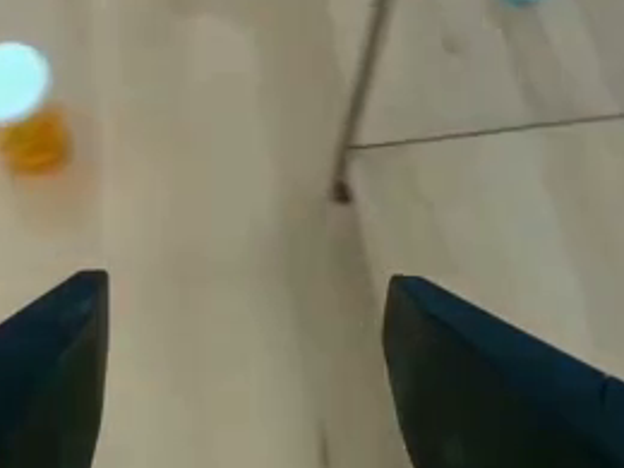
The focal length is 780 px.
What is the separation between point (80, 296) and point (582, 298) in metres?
0.305

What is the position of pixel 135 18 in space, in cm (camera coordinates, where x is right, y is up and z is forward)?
(-10.7, 13.1, 45.4)

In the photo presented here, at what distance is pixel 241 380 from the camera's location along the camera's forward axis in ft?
1.252

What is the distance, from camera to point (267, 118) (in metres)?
0.435

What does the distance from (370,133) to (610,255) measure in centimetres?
13.5

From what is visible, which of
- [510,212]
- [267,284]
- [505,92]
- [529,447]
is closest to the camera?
[529,447]

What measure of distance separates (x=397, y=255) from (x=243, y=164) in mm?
107

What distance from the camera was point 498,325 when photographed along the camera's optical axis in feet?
0.301

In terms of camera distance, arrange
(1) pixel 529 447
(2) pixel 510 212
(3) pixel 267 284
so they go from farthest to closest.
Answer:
(3) pixel 267 284, (2) pixel 510 212, (1) pixel 529 447

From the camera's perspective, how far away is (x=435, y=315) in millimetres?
92

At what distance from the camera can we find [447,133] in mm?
439

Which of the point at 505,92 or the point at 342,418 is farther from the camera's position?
the point at 505,92

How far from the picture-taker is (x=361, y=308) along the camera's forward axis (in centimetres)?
40.0

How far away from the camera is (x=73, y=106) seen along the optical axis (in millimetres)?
429

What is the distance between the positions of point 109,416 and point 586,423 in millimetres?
331

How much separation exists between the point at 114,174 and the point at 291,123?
0.102 m

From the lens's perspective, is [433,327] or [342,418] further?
[342,418]

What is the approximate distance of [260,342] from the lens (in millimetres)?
389

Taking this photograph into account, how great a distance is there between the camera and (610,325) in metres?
0.358

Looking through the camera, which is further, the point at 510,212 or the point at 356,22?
the point at 356,22

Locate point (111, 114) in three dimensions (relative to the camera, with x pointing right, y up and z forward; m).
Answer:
(-0.114, 0.068, 0.429)

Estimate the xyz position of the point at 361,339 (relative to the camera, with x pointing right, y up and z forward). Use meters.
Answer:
(0.022, -0.051, 0.394)

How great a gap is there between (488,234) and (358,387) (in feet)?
0.309
